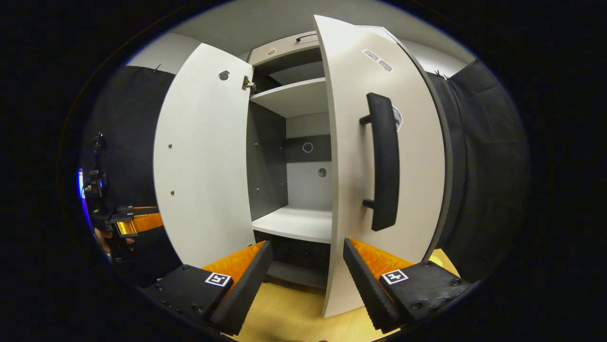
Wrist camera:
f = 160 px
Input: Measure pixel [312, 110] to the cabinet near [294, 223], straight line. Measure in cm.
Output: 44.7 centimetres.
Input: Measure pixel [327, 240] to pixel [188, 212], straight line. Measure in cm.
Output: 31.6 centimetres.
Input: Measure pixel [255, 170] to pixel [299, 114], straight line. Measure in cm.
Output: 30.6 centimetres.
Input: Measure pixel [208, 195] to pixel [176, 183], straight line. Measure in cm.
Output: 8.6 centimetres.
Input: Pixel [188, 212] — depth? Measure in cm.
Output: 22.5 centimetres.
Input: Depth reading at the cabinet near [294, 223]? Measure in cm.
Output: 43.2 centimetres.
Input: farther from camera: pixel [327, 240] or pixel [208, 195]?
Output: Pixel [327, 240].
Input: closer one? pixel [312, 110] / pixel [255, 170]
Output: Pixel [255, 170].
